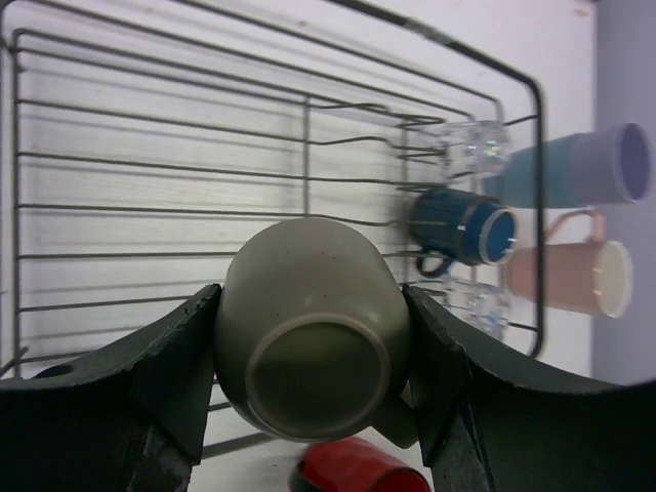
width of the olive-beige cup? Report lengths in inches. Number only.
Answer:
2.4
